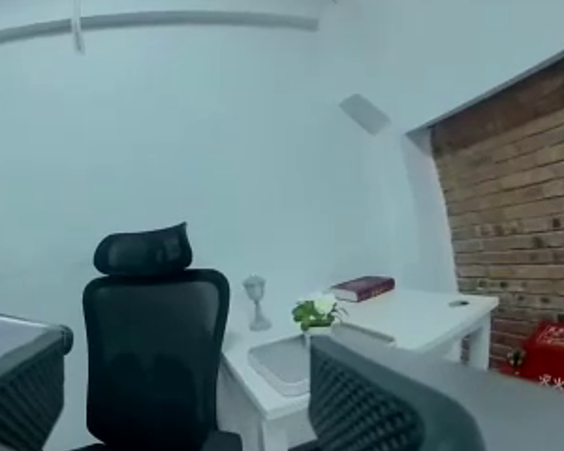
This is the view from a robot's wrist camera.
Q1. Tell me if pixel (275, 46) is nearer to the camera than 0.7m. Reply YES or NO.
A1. NO

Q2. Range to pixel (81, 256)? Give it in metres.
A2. 0.84

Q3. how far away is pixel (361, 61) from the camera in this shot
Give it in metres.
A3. 1.33

